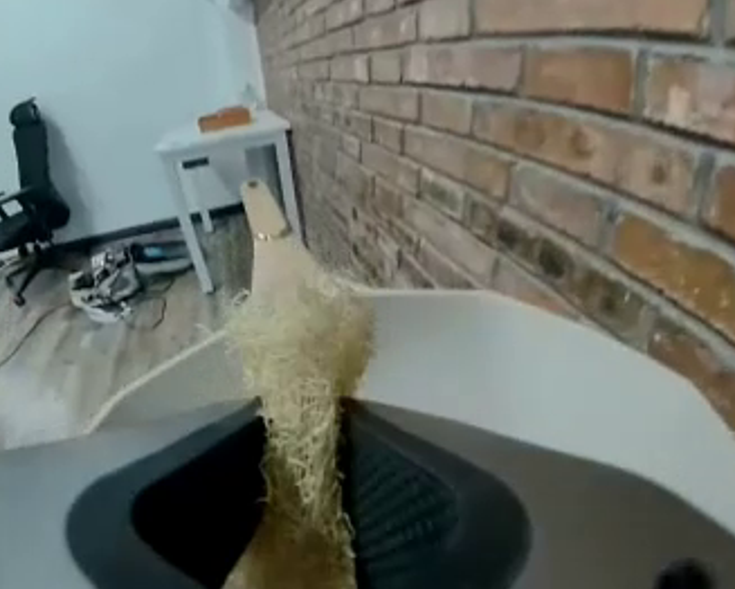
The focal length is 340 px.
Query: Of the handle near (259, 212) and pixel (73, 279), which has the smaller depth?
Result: The handle near (259, 212)
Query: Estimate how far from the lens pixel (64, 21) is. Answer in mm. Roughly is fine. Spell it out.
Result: One thousand ninety-eight millimetres
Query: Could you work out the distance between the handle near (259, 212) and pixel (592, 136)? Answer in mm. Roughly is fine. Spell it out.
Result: Two hundred ninety millimetres
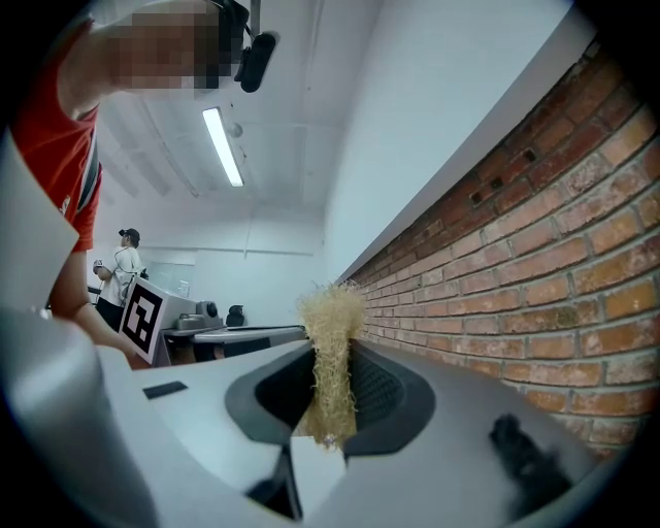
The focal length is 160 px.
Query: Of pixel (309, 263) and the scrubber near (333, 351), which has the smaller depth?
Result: The scrubber near (333, 351)
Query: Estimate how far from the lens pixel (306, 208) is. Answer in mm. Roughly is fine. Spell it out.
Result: Three thousand eighty-two millimetres
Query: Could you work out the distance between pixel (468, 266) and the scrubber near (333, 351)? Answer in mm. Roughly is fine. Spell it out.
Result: Five hundred one millimetres
